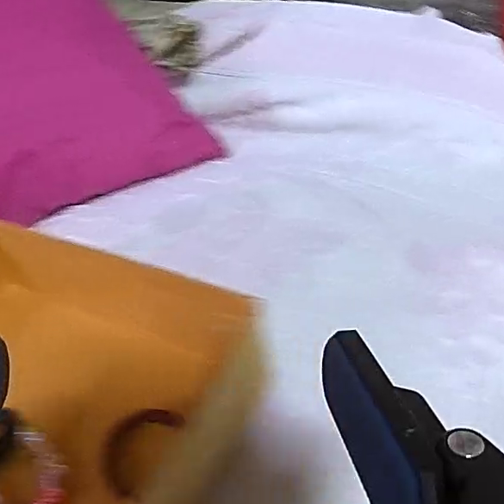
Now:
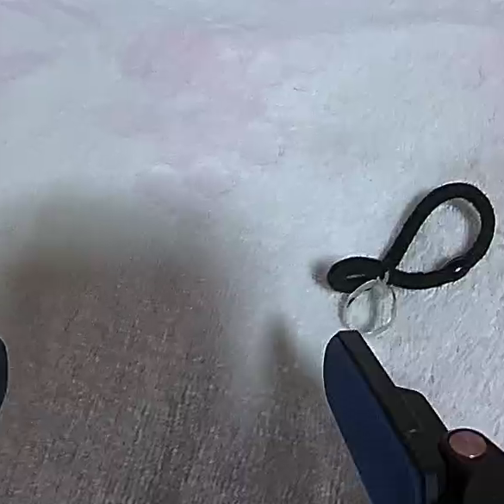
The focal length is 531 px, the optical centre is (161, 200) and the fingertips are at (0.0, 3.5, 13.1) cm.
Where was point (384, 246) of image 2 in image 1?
out of view
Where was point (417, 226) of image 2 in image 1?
out of view
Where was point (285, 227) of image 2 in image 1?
out of view
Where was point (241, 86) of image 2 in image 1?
[490, 289]
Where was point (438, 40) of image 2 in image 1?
out of view
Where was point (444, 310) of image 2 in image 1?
out of view
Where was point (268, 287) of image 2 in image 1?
out of view
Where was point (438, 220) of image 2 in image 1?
out of view
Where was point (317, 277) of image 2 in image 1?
out of view
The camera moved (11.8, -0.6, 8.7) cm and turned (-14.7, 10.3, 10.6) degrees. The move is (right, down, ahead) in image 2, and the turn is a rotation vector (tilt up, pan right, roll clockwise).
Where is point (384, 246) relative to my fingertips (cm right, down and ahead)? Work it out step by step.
In image 1: out of view, so can't triangulate
Estimated depth ~ 16.6 cm
Right of the camera ~ 7.5 cm
Down from the camera ~ 1.5 cm
From the fingertips = (right, down, depth) - fingertips = (7.5, 1.5, 16.6) - (0.0, 3.5, 13.1) = (7.5, -2.0, 3.5) cm
Would closing now pinch that exact spot? no
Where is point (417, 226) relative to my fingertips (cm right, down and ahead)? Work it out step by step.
In image 1: out of view, so can't triangulate
Estimated depth ~ 16.7 cm
Right of the camera ~ 8.8 cm
Down from the camera ~ 0.9 cm
From the fingertips = (right, down, depth) - fingertips = (8.8, 0.9, 16.7) - (0.0, 3.5, 13.1) = (8.8, -2.6, 3.6) cm
Would closing now pinch that exact spot? no
